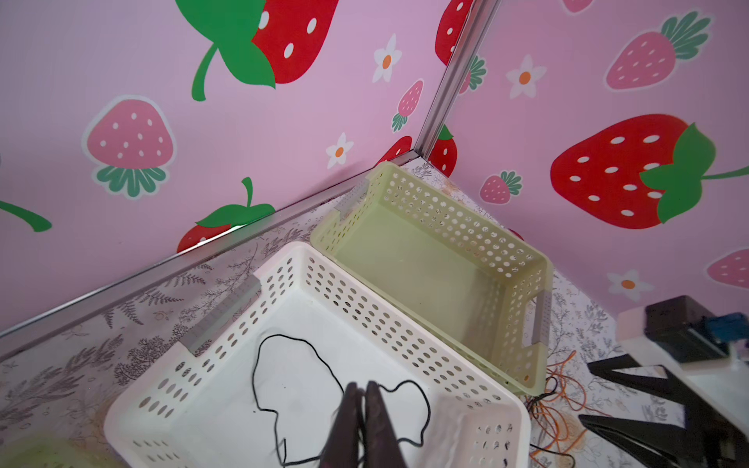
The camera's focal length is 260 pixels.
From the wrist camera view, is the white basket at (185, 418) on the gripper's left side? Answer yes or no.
yes
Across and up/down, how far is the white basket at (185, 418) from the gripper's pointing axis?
left: 0.169 metres and down: 0.165 metres
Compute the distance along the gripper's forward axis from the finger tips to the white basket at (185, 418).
0.096 metres
